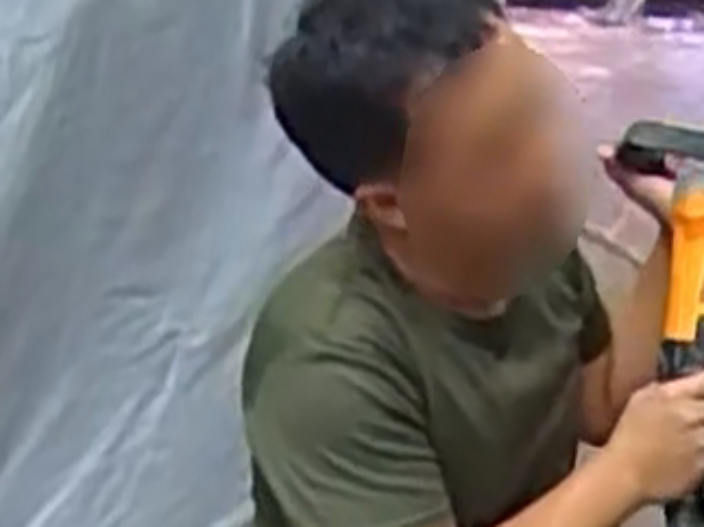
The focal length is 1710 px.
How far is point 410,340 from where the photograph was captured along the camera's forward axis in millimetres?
1403

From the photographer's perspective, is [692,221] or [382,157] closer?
[382,157]

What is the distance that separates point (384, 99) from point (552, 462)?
423mm

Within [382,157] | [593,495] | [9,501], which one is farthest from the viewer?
[9,501]

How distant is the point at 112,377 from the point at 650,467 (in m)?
0.770

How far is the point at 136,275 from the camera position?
2071 millimetres

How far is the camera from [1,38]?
1763 mm

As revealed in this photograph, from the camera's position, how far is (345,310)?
132.7cm

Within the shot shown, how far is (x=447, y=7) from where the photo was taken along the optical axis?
124.3 cm

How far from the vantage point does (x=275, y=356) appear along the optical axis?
1340mm

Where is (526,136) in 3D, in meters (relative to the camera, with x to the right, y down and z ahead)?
(0.142, -0.104, 1.403)

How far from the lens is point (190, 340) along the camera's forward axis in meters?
2.107

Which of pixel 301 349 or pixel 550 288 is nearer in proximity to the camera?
pixel 301 349

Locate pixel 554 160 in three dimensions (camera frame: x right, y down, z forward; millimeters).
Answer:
(169, -86, 1429)

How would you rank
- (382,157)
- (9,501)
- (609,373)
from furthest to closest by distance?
(9,501) → (609,373) → (382,157)

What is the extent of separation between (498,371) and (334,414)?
18.0cm

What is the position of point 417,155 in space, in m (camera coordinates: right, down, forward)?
(0.050, -0.083, 1.314)

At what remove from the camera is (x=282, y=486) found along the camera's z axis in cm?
134.4

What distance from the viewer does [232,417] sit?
7.038 feet

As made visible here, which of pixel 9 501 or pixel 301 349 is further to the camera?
pixel 9 501

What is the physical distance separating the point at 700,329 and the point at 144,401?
0.799 meters

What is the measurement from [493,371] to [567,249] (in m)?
0.131

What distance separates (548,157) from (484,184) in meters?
0.063
